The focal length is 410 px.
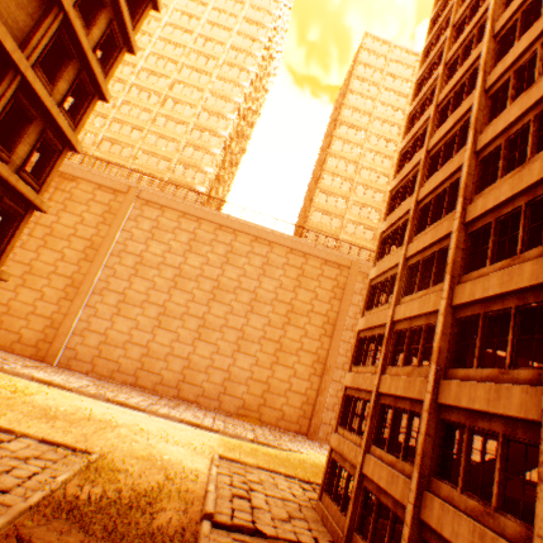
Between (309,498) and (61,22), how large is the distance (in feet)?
79.0

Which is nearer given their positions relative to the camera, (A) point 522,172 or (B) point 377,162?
(A) point 522,172

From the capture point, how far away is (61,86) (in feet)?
53.4

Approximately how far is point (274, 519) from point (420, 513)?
311 inches

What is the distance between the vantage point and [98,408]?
88.3 feet

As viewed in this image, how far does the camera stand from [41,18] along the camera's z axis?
1376 centimetres

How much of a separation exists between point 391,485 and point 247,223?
110ft

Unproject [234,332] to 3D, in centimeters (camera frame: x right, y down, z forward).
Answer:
(-342, 580, 4185)

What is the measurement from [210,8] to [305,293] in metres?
48.6

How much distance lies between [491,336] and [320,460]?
18423 millimetres

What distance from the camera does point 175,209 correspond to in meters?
43.6

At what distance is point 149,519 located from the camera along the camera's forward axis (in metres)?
15.4

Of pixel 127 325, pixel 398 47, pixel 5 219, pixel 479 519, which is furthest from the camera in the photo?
pixel 398 47

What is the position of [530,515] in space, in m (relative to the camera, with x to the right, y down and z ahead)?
(8.31, 7.70, 12.99)

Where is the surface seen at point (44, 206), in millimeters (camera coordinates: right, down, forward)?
(-9368, -2826, 17804)

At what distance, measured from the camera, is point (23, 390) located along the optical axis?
26.3 meters

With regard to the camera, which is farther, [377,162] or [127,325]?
[377,162]

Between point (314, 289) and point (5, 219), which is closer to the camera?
point (5, 219)

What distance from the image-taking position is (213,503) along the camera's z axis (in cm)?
1684

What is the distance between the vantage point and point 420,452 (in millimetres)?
11955

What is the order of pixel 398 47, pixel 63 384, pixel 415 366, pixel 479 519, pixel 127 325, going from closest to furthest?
pixel 479 519 → pixel 415 366 → pixel 63 384 → pixel 127 325 → pixel 398 47

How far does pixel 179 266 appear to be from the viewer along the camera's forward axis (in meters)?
42.7

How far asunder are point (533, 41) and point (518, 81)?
218cm
